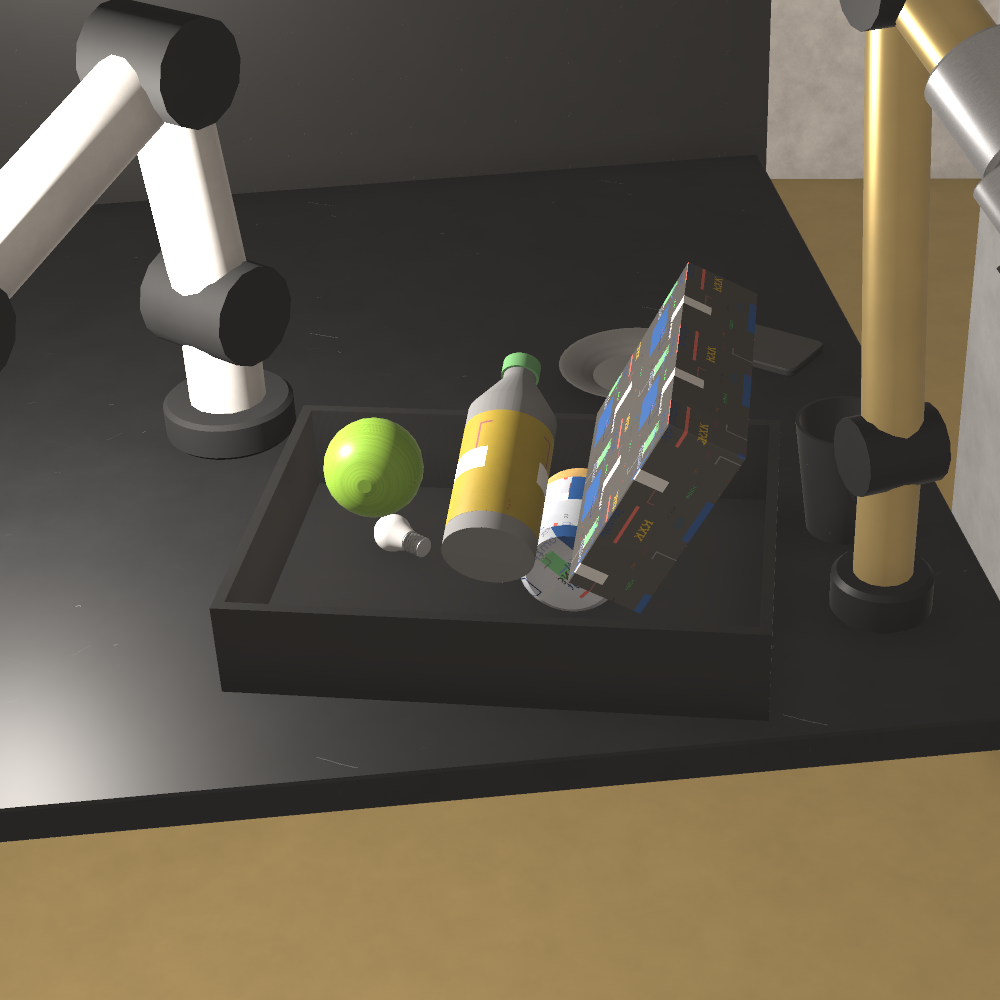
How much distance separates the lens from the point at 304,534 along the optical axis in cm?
160.6

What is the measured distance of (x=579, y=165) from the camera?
2258 millimetres

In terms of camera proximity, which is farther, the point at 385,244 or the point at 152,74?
the point at 385,244

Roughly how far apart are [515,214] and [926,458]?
86.4cm

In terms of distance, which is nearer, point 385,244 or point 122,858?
point 385,244

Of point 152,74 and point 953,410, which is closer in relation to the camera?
point 152,74

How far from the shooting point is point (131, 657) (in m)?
1.48

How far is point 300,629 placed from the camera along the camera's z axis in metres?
1.39

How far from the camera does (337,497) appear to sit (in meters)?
1.55

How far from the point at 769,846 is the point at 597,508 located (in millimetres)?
1037

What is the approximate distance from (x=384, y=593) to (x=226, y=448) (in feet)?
0.87

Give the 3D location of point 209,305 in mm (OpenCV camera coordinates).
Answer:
(-246, -165, 1647)

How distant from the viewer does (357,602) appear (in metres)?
1.52

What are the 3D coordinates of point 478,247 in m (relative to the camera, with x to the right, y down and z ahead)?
(-0.023, -0.271, 2.083)

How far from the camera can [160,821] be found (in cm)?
134.8

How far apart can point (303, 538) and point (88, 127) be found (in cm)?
36.9

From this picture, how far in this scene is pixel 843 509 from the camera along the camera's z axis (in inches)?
60.71
